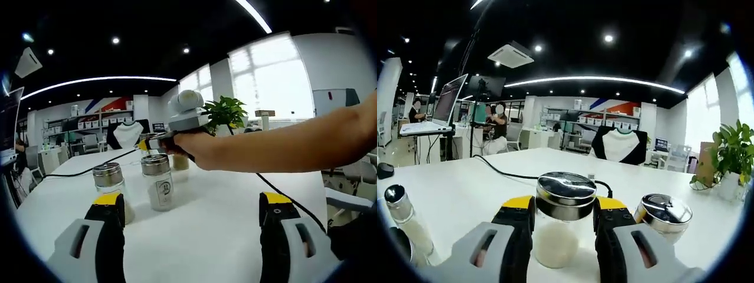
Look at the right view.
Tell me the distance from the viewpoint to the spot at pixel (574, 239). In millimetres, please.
Seen from the camera, the spot at pixel (574, 239) lies at a depth of 155 mm.
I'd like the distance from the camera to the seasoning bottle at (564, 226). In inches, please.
The seasoning bottle at (564, 226) has a depth from the camera of 7.4 in.
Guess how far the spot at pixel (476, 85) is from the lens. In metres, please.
The spot at pixel (476, 85) sits 1.361 m from the camera.
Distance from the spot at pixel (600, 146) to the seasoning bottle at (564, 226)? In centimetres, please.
From the seasoning bottle at (564, 226) to the spot at pixel (600, 146) it is 87.5 cm.
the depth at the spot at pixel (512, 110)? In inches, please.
The range from the camera to the spot at pixel (512, 110) is 215.4 in.
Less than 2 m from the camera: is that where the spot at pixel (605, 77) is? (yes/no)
No.
